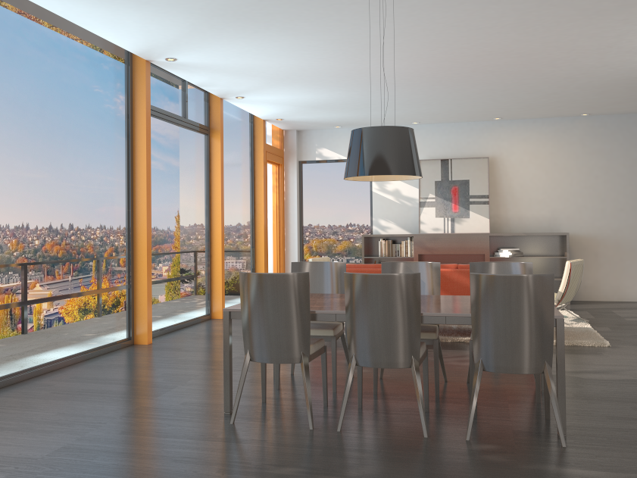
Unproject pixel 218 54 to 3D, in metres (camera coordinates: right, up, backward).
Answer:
(-1.08, 1.99, -7.15)

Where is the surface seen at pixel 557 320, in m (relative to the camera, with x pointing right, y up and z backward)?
(1.41, -0.48, -4.03)

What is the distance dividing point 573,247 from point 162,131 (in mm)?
7321

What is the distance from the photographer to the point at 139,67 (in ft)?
24.1

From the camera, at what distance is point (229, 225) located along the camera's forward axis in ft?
33.9

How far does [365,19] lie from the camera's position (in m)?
6.06

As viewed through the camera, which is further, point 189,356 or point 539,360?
point 189,356

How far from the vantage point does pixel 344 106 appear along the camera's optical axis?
1030 centimetres

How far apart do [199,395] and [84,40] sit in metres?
3.73

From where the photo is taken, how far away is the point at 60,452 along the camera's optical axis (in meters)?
3.75

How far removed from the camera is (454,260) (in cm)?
1144

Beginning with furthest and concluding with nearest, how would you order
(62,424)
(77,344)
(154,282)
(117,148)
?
(154,282)
(117,148)
(77,344)
(62,424)

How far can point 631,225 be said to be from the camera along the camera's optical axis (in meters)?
11.4

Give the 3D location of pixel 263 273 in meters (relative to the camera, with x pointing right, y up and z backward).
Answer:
(-0.34, -0.22, -4.21)

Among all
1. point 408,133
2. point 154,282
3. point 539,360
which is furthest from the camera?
point 154,282

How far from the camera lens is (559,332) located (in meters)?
4.03

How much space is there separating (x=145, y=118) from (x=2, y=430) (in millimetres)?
4051

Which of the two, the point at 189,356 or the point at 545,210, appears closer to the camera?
the point at 189,356

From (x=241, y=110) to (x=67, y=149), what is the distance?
16.3 ft

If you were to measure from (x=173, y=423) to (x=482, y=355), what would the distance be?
6.51ft

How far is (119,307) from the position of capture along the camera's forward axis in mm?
7152

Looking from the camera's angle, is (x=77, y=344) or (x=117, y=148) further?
(x=117, y=148)

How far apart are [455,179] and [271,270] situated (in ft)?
12.0
